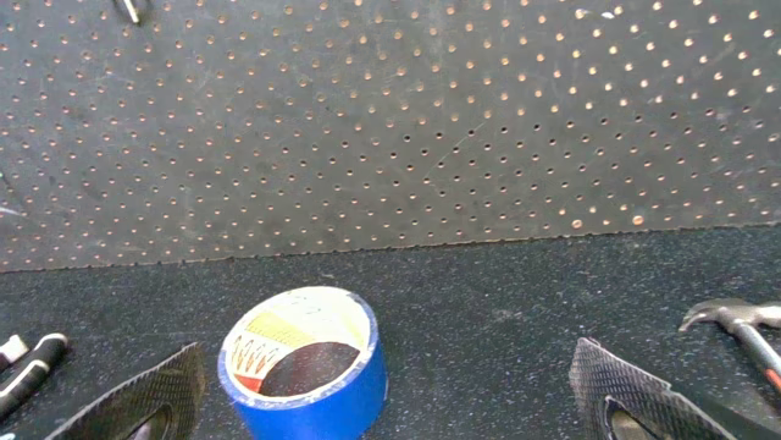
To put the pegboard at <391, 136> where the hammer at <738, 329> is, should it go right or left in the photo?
right

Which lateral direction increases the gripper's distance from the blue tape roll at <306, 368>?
right

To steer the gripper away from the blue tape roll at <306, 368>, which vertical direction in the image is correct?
up

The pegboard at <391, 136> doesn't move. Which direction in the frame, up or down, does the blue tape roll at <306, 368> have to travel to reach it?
up

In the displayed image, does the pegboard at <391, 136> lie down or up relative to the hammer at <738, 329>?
up

